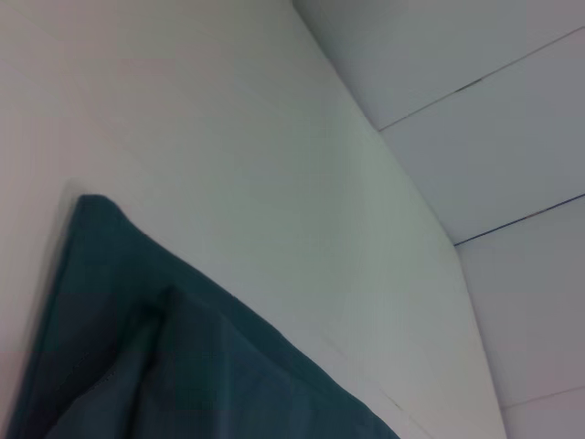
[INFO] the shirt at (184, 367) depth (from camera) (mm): 274
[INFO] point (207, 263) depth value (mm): 386
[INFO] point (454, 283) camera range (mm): 1086
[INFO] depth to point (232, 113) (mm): 517
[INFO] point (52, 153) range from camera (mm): 302
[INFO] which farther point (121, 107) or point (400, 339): point (400, 339)
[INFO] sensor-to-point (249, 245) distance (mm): 446
